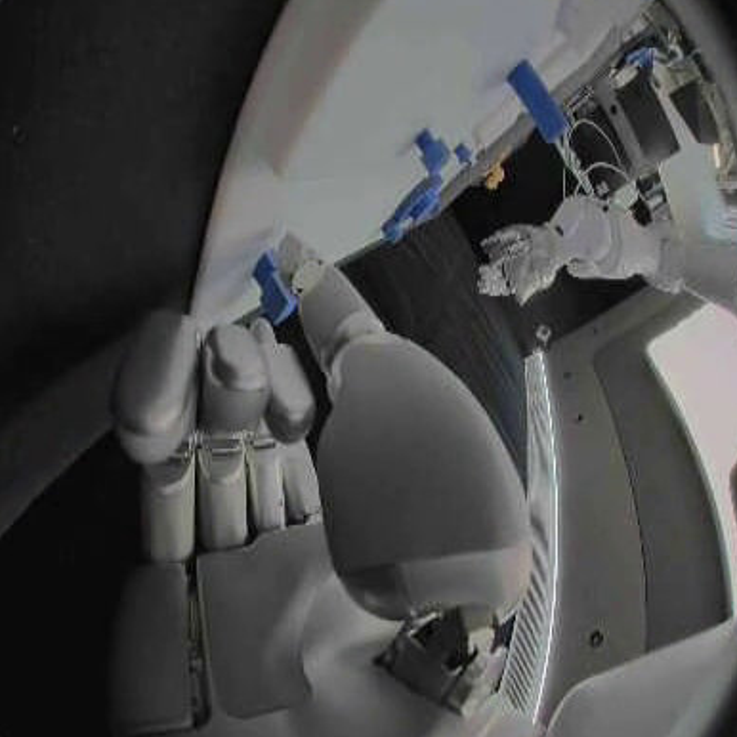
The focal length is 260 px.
**Question:** Need the camera-distance difference: the peg at (272, 283) minus the surface at (197, 178).
**Answer:** About 2.3 inches.

**Question:** Tell me the depth offset from the surface at (151, 130) to the surface at (241, 308).
**Answer:** About 4.7 inches.

**Question:** Estimate the true distance between the surface at (151, 130) and the peg at (272, 283).
**Answer:** About 3.2 inches.

**Question:** Okay, the surface at (258, 186) versus the surface at (457, 153): which one's closer to the camera?
**Answer:** The surface at (258, 186).

**Question:** Is the surface at (214, 197) more than 1 inch from where the picture was taken? True or false?
**Answer:** True.

